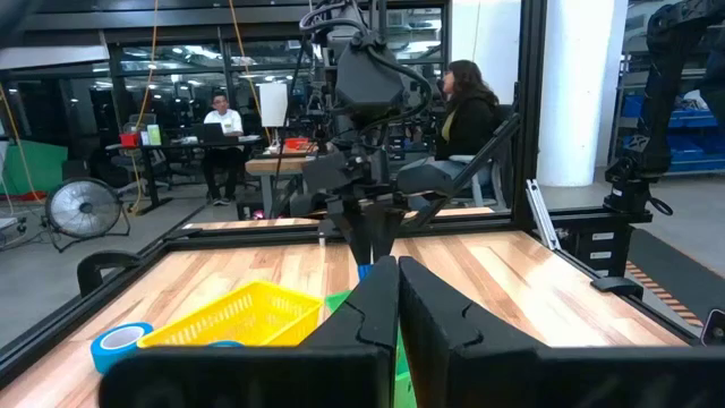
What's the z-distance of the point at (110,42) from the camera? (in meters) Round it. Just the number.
3.81
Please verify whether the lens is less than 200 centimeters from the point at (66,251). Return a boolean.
false
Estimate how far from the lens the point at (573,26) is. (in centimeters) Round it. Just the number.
336
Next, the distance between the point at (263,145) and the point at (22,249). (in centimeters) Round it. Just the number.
230
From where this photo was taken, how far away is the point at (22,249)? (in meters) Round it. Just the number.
3.20
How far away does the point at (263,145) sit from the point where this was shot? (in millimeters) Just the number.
3324
